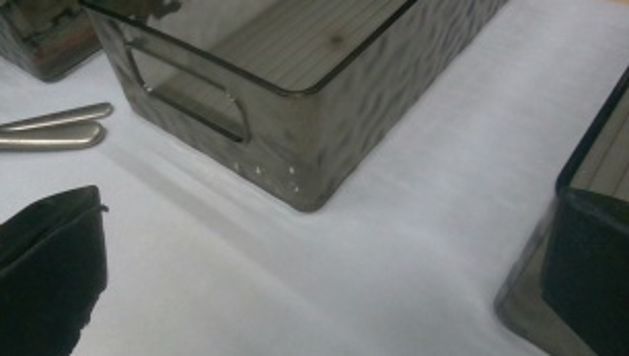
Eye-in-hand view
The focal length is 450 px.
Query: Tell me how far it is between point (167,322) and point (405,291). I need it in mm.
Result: 103 millimetres
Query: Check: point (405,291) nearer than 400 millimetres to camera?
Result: Yes
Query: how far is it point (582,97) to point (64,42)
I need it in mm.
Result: 332 millimetres
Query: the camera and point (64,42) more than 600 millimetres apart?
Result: No
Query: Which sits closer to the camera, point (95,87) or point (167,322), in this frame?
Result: Point (167,322)
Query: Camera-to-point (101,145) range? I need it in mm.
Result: 260 millimetres
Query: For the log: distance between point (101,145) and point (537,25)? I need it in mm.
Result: 297 millimetres
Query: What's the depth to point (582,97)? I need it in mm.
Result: 268 millimetres
